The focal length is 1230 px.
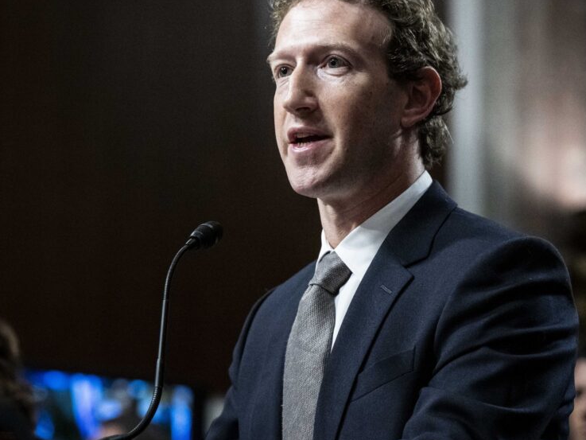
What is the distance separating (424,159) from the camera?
2.63 m

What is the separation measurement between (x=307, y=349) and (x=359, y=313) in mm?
152

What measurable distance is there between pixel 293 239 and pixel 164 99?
50.8 inches

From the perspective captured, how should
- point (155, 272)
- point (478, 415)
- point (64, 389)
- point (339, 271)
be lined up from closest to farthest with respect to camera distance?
1. point (478, 415)
2. point (339, 271)
3. point (64, 389)
4. point (155, 272)

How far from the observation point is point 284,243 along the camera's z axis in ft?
27.3

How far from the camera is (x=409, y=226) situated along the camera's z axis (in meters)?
2.42

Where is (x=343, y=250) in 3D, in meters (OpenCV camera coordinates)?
(0.10, 0.06, 2.44)

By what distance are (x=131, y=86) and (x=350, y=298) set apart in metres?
5.82

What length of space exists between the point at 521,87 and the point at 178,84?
2.62 meters

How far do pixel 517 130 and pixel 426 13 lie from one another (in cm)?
655

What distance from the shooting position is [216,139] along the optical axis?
8206 millimetres

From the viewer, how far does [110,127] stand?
311 inches

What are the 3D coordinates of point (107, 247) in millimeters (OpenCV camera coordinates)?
(-1189, 173, 7904)

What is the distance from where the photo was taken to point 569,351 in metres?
2.14

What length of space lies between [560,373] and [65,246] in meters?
5.96

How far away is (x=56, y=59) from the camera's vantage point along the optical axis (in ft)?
25.5

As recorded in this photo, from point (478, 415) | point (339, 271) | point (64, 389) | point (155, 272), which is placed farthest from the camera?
point (155, 272)

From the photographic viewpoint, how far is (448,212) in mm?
2435

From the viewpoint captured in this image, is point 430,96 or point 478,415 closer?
point 478,415

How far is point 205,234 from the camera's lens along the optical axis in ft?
7.94

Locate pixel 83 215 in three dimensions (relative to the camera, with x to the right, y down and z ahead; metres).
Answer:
(-1.33, -0.03, 7.83)

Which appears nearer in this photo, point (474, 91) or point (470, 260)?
point (470, 260)
